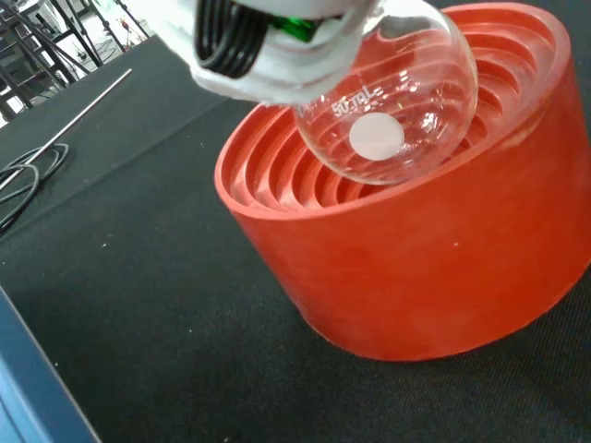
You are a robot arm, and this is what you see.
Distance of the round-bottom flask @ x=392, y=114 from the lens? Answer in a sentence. The z-distance from the camera to the round-bottom flask @ x=392, y=114 is 131 mm.
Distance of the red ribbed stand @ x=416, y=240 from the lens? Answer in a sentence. The z-distance from the camera to the red ribbed stand @ x=416, y=240 is 116 mm.
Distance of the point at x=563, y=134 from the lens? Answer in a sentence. The z-distance from the camera to the point at x=563, y=134 is 120 mm.
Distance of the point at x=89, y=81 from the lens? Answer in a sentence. The z-distance from the camera to the point at x=89, y=81 is 584 mm.
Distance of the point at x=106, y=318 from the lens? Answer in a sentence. The z-distance from the camera to the point at x=106, y=318 is 218 mm.
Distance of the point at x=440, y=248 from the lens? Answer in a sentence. The z-distance from the camera to the point at x=440, y=248 is 117 mm.
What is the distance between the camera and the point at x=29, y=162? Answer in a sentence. In this image, the depth of the point at x=29, y=162 is roughly 432 mm.
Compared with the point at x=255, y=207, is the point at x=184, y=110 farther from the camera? yes
